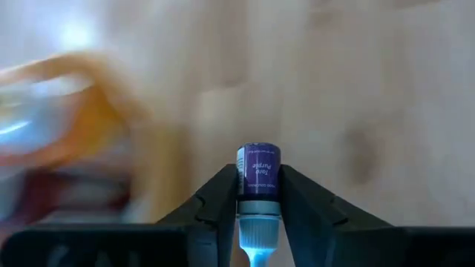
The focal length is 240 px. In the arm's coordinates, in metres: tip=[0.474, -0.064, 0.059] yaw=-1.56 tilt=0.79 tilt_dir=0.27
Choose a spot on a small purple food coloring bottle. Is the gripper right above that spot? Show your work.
Small purple food coloring bottle: pixel (258, 167)
Spot straight below the gripper: (261, 177)
Error right in the picture ≈ 0.002 m
Error up in the picture ≈ 0.000 m
Picture right, in the arm's axes = (cos(yaw), sin(yaw)) = (cos(-1.56), sin(-1.56)) = (0.011, -1.000)
Picture up, in the arm's axes = (-sin(yaw), cos(yaw)) = (1.000, 0.011)
Move = error right · picture right + error up · picture up = 0.002 · (0.011, -1.000) + 0.000 · (1.000, 0.011) = (0.000, -0.002) m
Target = tip + move = (0.474, -0.064) + (0.000, -0.002) = (0.474, -0.066) m
Distance to move = √(0.000² + (-0.002)²) = 0.002 m
Lined up (within 0.02 m)? 0.002 < 0.02, so yes
